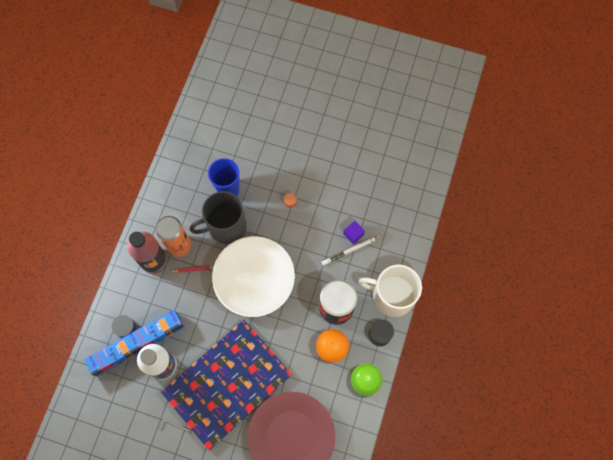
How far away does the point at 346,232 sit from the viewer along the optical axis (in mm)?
1548

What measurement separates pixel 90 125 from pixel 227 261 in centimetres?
103.1

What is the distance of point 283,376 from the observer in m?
1.476

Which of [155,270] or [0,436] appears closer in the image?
[155,270]

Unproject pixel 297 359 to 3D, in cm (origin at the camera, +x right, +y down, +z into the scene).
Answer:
(-1.9, 27.3, 149.9)

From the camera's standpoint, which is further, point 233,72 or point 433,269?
point 433,269

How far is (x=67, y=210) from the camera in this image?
7.346ft

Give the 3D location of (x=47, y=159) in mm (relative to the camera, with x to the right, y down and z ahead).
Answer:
(-834, -225, 2290)

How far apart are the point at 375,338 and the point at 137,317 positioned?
1.666 ft

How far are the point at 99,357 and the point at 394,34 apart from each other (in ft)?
3.314

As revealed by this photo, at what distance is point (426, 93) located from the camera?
168.5 cm

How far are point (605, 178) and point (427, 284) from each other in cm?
67.9

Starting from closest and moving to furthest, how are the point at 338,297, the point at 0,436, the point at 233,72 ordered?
the point at 338,297 < the point at 233,72 < the point at 0,436

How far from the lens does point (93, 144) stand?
2.306 meters

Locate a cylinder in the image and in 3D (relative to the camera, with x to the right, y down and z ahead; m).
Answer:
[123, 326], at (-0.383, 0.202, 1.494)

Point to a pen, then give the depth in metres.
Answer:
[349, 251], 1.560 metres

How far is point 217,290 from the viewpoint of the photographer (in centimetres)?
151.3

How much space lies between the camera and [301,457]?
143.7 cm

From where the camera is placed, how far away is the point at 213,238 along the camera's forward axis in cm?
157.5
